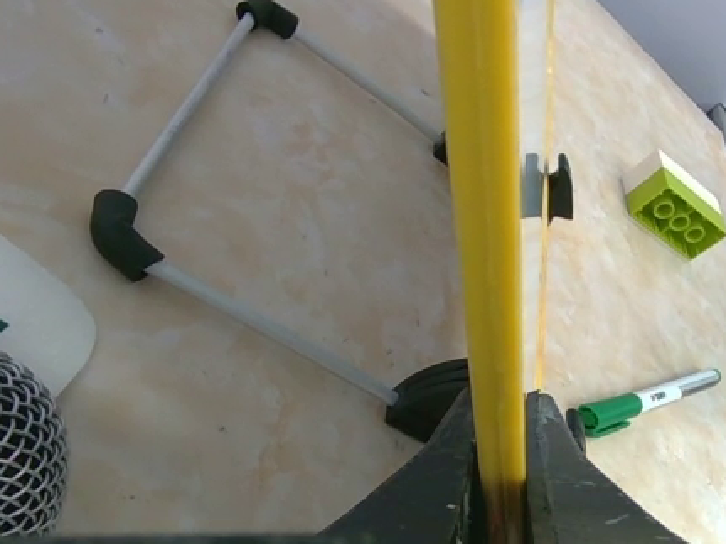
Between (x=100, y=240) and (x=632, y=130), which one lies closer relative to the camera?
(x=100, y=240)

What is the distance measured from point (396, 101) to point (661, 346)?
189 mm

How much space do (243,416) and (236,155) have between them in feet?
0.321

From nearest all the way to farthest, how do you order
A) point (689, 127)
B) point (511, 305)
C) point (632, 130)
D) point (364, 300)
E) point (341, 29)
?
1. point (511, 305)
2. point (364, 300)
3. point (341, 29)
4. point (632, 130)
5. point (689, 127)

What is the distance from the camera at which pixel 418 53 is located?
0.387 metres

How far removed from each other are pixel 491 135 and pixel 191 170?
19.4 cm

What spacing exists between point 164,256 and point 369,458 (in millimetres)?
83

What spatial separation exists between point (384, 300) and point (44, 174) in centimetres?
11.0

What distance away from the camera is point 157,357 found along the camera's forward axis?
0.202 metres

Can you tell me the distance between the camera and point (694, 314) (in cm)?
42.2

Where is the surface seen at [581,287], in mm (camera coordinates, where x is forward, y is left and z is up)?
(356, -111, -7)

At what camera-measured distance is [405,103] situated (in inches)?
13.75

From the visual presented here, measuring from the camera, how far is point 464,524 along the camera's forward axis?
8.9 centimetres

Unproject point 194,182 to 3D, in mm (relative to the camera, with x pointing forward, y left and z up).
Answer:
(245, 51, 28)

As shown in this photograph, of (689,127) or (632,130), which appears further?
(689,127)

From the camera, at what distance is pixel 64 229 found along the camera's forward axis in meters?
0.209

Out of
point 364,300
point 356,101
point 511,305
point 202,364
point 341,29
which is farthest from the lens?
point 341,29

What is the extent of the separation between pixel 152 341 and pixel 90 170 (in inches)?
2.15

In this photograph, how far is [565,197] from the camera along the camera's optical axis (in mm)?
373

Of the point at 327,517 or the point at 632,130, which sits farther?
the point at 632,130

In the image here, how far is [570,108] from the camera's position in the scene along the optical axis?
0.479m

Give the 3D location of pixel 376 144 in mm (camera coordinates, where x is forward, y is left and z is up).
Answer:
(318, -7, 54)

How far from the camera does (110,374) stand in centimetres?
19.2
